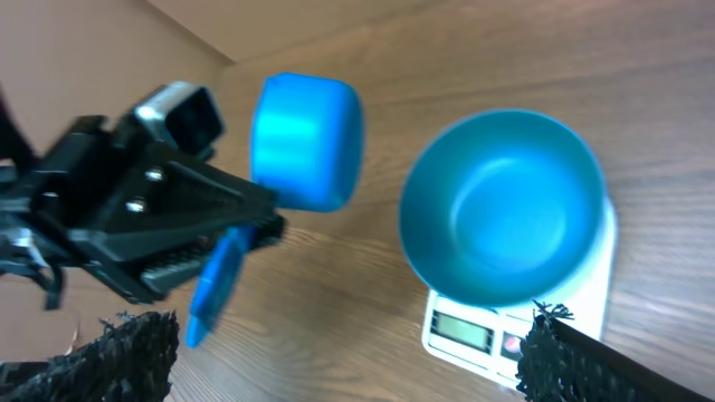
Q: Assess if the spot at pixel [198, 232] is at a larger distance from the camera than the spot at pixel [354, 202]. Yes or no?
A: No.
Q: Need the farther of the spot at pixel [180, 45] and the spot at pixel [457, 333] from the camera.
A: The spot at pixel [180, 45] is further away.
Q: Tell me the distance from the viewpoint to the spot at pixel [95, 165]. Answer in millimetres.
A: Approximately 181 millimetres.
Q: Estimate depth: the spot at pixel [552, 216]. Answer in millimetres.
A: I'd estimate 317 millimetres.
